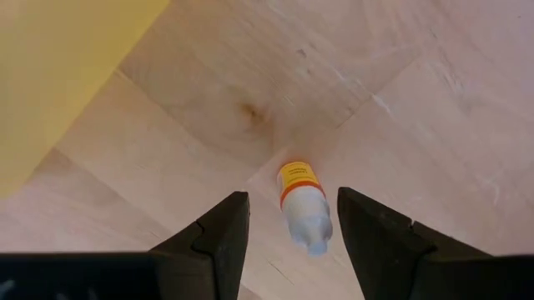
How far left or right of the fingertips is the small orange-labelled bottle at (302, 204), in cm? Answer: right by 0.2
